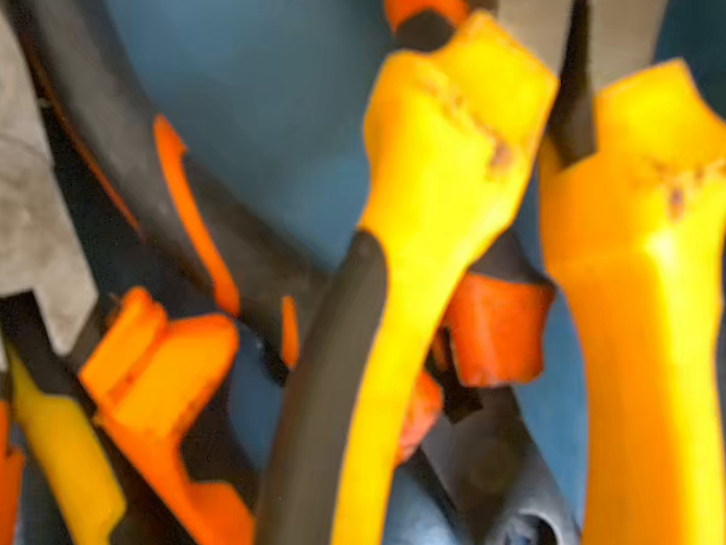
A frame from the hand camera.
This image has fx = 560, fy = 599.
Compute the norm of the vector from point 637,90 to point 45,345. (in inches) -> 3 inches
Find the real distance, not the image one, between point 630,11 and point 234,228. (in inches) -> 2 inches
How far does the camera sit from point 637,90 (inches)? -> 3 inches
So how far away from us is point 92,464 in this picture (inches)? -> 3 inches
